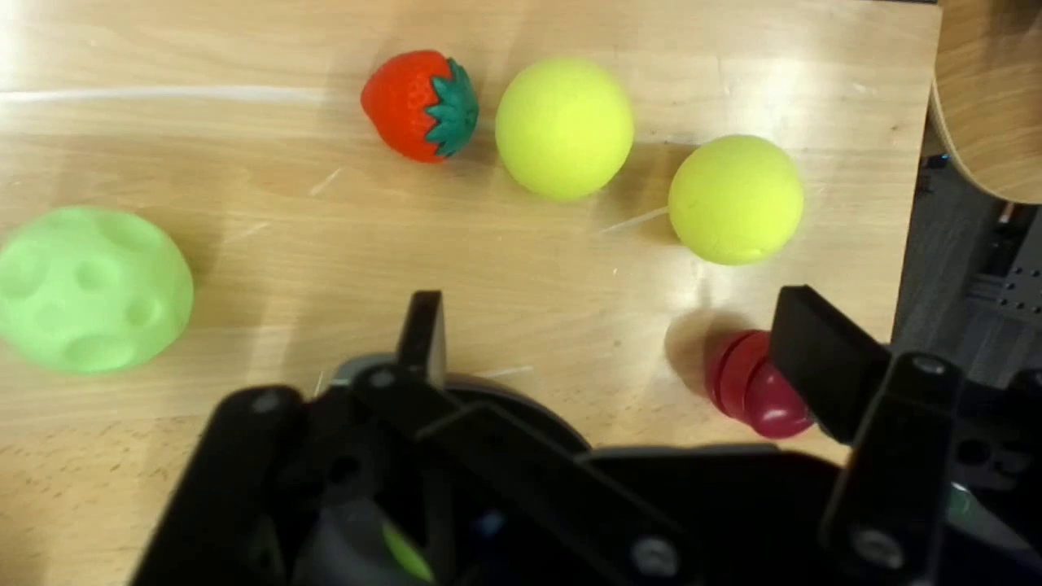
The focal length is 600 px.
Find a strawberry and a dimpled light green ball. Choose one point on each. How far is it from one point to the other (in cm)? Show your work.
Strawberry: at (407, 104), depth ≈ 22.9 cm
Dimpled light green ball: at (94, 289), depth ≈ 20.4 cm
Gap across the image ≈ 12.5 cm
Depth gap = 22.9 - 20.4 = 2.5 cm
Straight-line distance = sqrt(gap across the image^2 + depth gap^2) = sqrt(12.5^2 + 2.5^2) = 12.7 cm
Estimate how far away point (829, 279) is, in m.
0.329
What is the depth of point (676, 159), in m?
0.305
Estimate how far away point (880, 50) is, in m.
0.312
